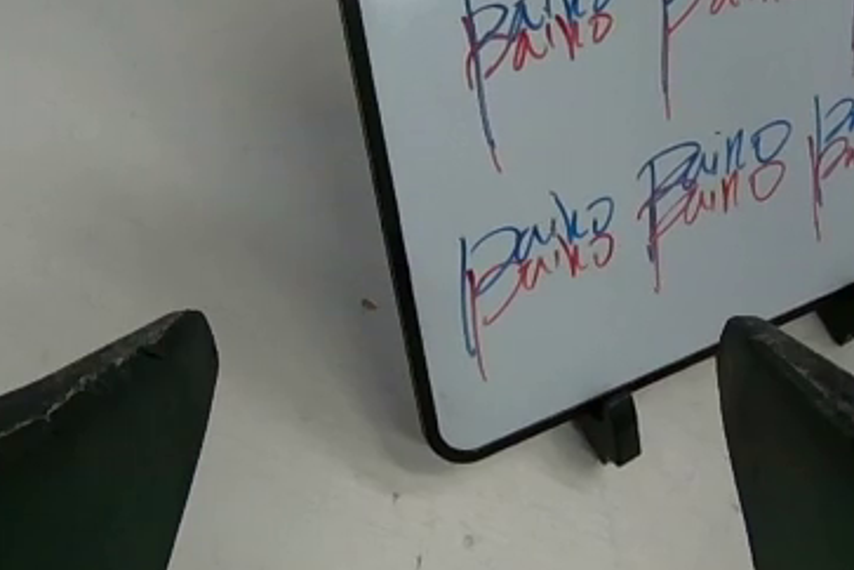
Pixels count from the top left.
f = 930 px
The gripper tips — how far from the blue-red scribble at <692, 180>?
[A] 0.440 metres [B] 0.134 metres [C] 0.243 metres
[C]
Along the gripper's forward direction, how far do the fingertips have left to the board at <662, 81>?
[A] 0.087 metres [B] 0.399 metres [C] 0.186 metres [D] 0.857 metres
[C]
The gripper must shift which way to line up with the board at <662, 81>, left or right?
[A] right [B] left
[A]
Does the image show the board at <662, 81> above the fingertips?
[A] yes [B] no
[A]
